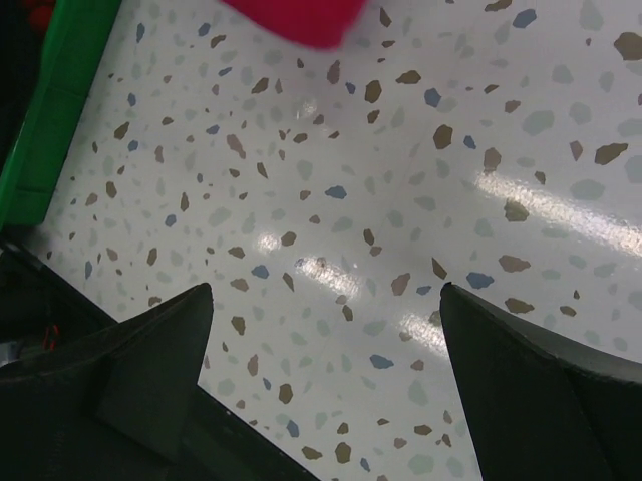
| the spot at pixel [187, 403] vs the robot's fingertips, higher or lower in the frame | lower |
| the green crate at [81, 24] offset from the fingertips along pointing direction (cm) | 36.2 |
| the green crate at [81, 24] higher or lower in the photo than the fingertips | higher |
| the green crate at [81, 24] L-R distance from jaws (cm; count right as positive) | -26.1 |
